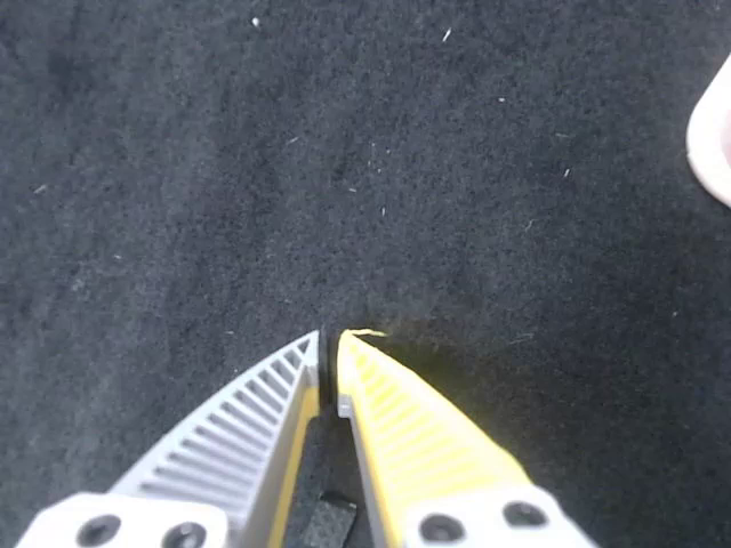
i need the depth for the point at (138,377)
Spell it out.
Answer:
five inches
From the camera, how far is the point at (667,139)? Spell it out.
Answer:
six inches
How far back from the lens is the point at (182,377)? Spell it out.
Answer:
five inches
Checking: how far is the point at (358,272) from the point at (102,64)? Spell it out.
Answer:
four inches
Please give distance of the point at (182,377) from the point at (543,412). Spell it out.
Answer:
four inches
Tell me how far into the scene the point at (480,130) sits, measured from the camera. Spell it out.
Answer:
six inches
